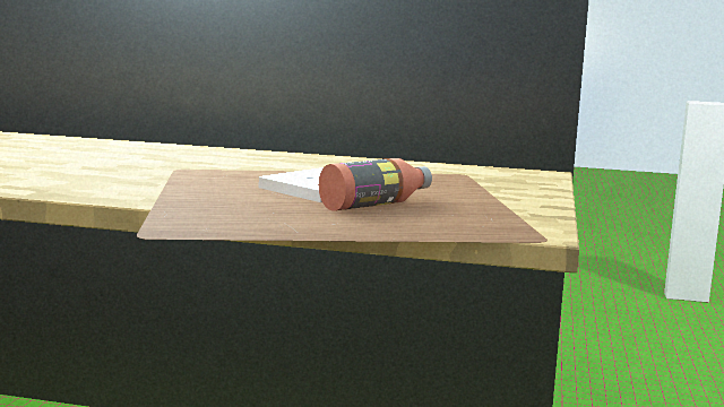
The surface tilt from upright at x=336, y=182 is 0 deg.
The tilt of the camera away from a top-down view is 78 deg.
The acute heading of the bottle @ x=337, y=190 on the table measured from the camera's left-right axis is 38 deg.
